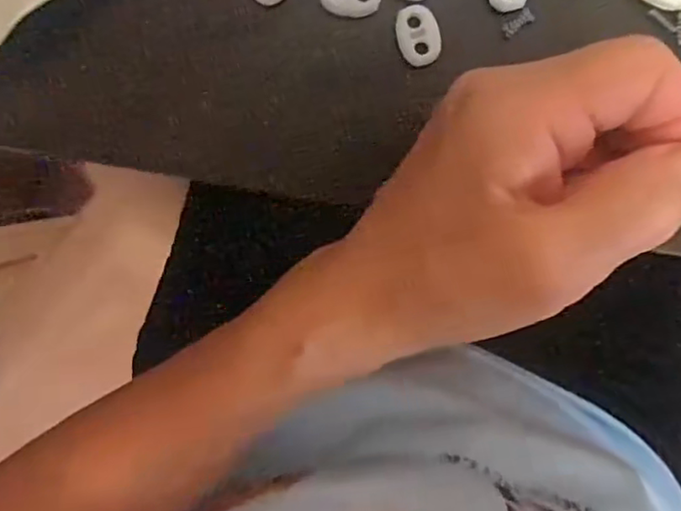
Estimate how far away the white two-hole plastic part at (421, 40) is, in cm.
22.8
